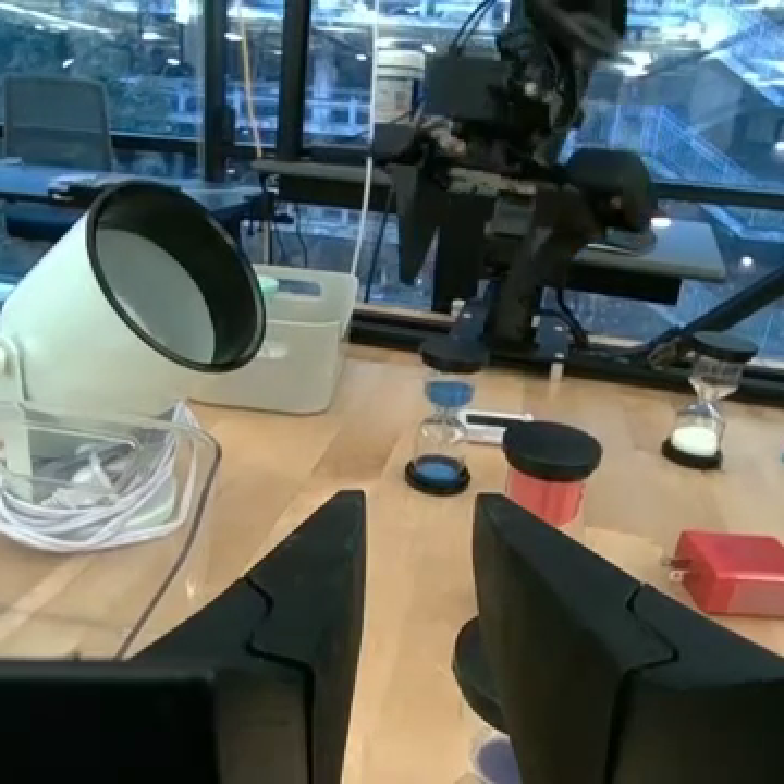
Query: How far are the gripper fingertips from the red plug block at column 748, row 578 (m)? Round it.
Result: Around 0.34 metres.
